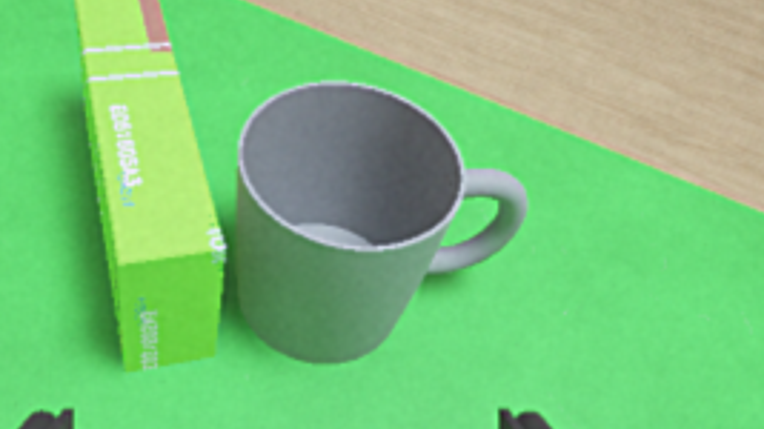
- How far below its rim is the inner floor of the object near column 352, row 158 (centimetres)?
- 7.0 centimeters
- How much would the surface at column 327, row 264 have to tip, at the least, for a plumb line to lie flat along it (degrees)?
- 2°
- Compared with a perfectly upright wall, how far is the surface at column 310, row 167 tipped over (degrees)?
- 4°
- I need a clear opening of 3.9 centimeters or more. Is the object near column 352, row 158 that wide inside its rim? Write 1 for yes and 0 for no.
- 1
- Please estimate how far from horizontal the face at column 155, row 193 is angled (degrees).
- 0°
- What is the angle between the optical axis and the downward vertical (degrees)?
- 42°
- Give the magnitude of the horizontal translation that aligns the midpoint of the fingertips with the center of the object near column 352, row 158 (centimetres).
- 12.6 centimeters
